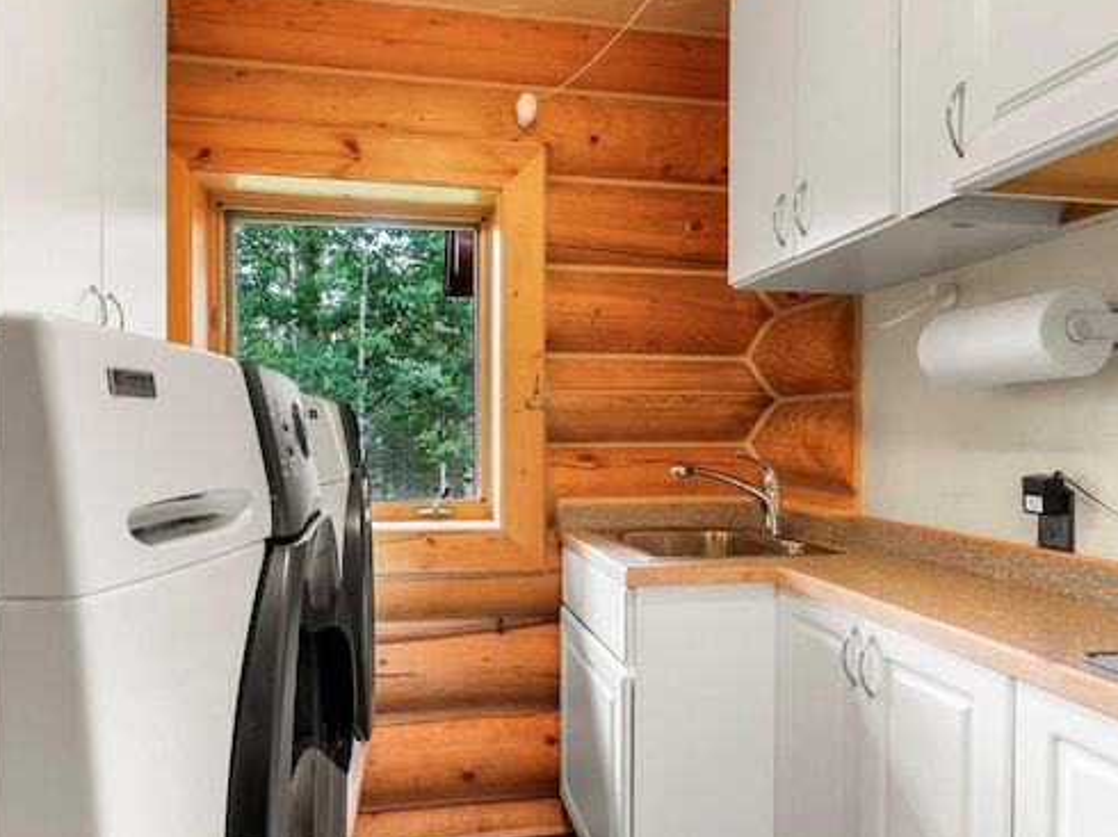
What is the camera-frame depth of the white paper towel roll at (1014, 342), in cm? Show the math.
Edges: (919, 365), (1113, 340)
Real size across the line of sight ≈ 34.7 cm
Size in the image = sqrt((1113 - 919)^2 + (365 - 340)^2) = 196 px
Focal length ≈ 690 px
Distance = focal length * real size / size in the image = 690 * 34.7 / 196 = 122.2 cm
